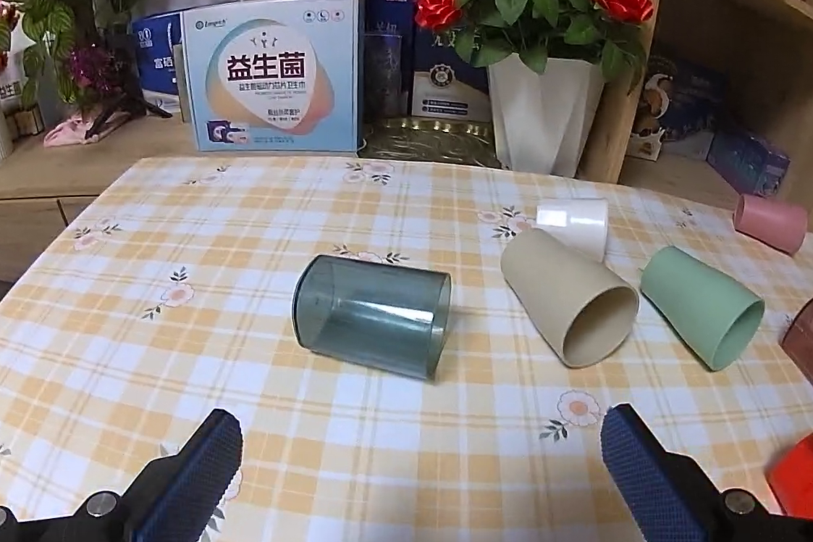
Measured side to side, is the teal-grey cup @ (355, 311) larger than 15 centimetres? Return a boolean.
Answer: False
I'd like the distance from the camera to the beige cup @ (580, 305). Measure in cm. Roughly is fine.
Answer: Approximately 27 centimetres.
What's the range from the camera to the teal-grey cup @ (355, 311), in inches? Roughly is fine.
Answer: Estimated at 11 inches.
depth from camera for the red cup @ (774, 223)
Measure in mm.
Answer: I'd say 471 millimetres.
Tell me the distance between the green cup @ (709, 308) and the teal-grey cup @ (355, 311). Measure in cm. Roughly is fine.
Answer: My estimate is 26 centimetres.
